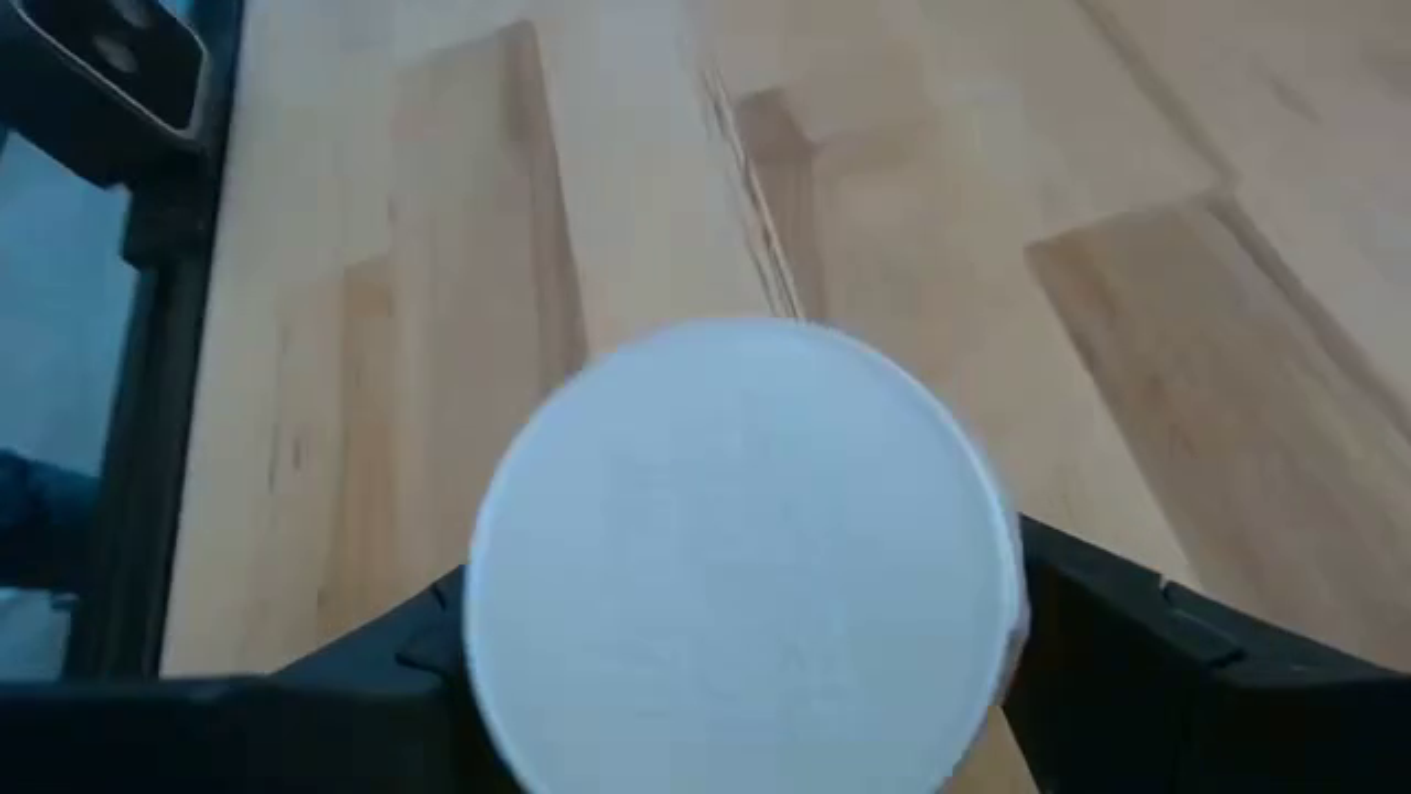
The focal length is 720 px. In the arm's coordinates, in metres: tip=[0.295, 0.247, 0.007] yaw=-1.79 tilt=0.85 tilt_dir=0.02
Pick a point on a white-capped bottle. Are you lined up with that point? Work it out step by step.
White-capped bottle: pixel (739, 552)
Spot straight below the gripper: (789, 520)
Offset right in the image ≈ 0.004 m
Offset up in the image ≈ -0.017 m
Image right, in the arm's axes = (cos(yaw), sin(yaw)) = (cos(-1.79), sin(-1.79)) = (-0.217, -0.976)
Image up, in the arm's axes = (-sin(yaw), cos(yaw)) = (0.976, -0.217)
Move = offset right × image right + offset up × image up = 0.004 × (-0.217, -0.976) + (-0.017) × (0.976, -0.217) = (-0.017, 0.000) m
New position = tip + move = (0.295, 0.247) + (-0.017, 0.000) = (0.278, 0.247) m
Distance to move = √((-0.017)² + 0.000²) = 0.017 m
Lined up (within 0.02 m)? 0.017 < 0.02, so yes
